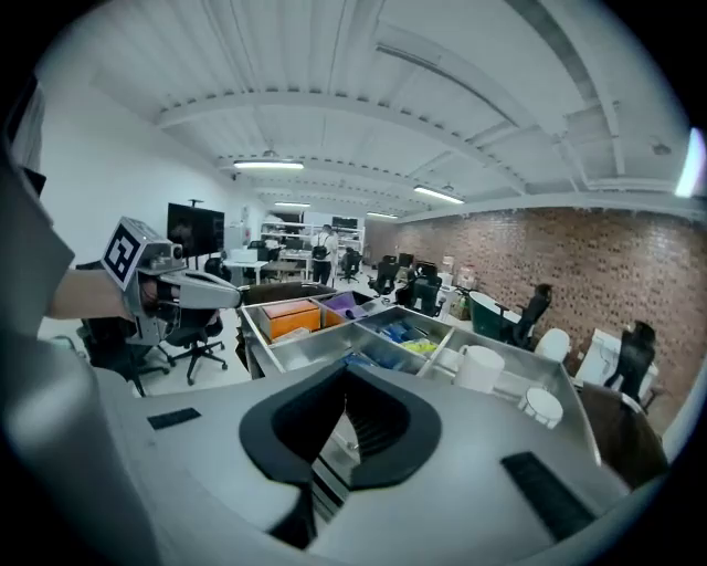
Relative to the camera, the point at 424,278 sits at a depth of 220.2 cm.
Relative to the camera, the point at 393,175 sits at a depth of 306.0 cm.
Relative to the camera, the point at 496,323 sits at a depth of 184.0 cm.
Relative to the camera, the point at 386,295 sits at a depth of 356.2 cm.
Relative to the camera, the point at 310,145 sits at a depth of 220.3 cm.
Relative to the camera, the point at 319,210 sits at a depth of 433.1 cm.
